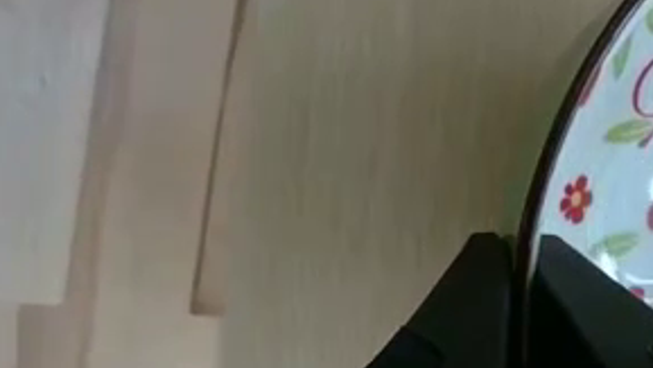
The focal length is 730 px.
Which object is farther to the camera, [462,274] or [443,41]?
[443,41]

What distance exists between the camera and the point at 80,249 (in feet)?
0.944

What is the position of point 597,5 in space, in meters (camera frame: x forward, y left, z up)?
(0.153, -0.060, 0.039)

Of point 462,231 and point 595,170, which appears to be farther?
point 462,231

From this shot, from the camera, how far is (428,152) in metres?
0.152

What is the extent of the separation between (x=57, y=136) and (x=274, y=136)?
0.520 ft

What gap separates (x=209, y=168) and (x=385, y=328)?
151 millimetres

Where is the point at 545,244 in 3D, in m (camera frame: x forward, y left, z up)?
(0.097, -0.030, -0.008)

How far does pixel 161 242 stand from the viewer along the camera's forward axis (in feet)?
0.959

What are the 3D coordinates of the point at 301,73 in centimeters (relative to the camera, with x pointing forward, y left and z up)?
(14.6, 0.4, 2.2)

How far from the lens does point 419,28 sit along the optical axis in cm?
14.8

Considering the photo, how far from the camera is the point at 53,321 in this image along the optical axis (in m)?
0.290

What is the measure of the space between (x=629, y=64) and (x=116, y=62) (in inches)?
8.26

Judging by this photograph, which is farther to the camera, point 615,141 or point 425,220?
point 425,220

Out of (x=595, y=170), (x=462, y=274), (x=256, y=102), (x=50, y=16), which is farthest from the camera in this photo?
(x=50, y=16)

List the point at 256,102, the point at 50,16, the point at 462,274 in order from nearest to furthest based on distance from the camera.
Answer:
the point at 462,274
the point at 256,102
the point at 50,16

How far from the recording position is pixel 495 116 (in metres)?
0.153

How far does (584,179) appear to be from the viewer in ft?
0.383

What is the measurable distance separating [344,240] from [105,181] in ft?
0.519

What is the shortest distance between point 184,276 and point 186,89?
0.071 m

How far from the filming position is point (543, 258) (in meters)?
0.092

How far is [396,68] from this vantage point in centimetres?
14.9
